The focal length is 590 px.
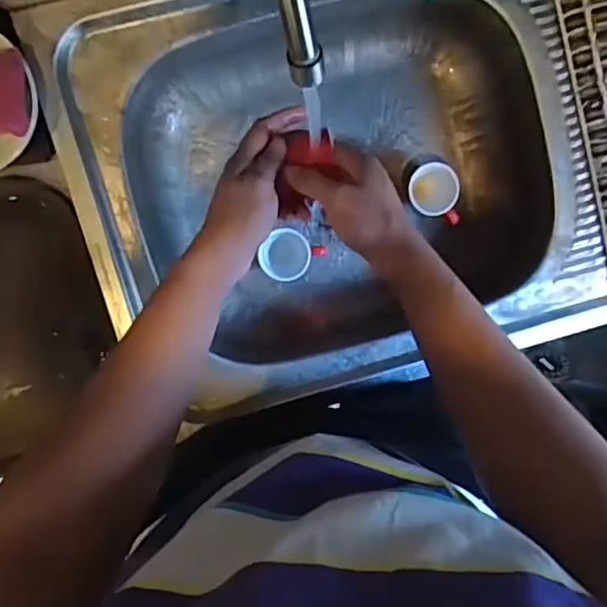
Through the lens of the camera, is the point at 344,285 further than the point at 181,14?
Yes

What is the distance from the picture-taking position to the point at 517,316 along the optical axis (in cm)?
68.3

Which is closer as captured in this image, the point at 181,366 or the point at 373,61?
the point at 181,366

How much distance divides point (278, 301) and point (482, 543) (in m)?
0.51

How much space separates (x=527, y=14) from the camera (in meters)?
0.64

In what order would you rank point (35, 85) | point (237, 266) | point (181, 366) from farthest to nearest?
point (35, 85), point (237, 266), point (181, 366)

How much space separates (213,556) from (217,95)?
22.51 inches

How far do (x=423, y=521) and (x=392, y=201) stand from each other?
0.26 m

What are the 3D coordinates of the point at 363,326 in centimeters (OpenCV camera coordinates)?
(7.9, 3.0, 78.3)

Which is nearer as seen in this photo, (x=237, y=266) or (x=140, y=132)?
(x=237, y=266)

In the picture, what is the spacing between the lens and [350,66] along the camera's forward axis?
0.74m

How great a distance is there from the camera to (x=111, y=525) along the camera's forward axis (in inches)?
14.21

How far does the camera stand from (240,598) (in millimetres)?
283

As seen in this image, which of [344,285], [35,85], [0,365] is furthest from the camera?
[344,285]

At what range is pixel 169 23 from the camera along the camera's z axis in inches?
24.06

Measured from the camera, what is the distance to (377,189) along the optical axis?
0.48 meters

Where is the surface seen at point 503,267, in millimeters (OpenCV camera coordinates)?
(256, -46, 751)

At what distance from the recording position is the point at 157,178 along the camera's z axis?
0.72 metres

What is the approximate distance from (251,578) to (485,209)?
59.3cm

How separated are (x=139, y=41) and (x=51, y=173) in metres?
0.17

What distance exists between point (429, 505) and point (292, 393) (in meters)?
0.35

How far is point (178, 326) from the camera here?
1.427 feet

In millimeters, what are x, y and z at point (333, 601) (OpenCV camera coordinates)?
(14, 140, 284)
